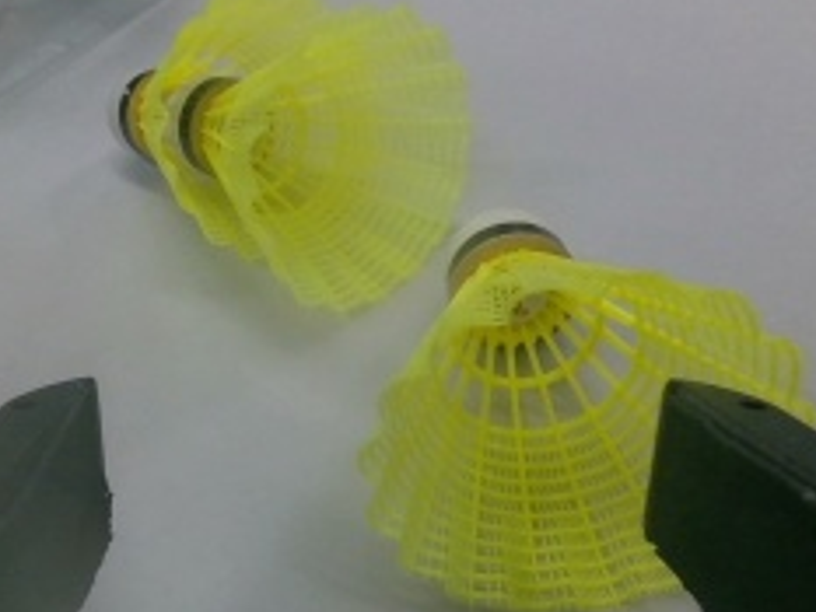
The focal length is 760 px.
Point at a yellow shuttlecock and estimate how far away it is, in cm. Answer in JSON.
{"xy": [506, 456], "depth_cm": 14.9}
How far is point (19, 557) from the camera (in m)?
0.071
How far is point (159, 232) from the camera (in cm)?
21.7
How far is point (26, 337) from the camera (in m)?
0.199
